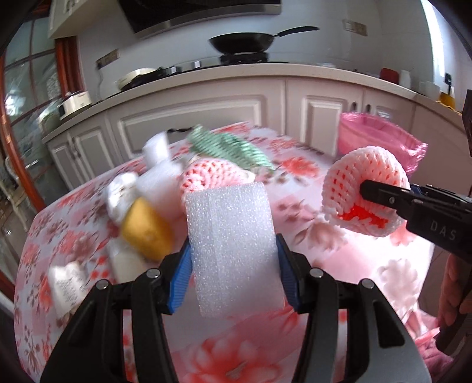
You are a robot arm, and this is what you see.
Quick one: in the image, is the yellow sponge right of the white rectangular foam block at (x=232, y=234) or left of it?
Left

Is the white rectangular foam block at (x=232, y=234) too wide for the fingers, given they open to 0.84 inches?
Yes

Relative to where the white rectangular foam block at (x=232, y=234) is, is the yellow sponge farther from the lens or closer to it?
Farther

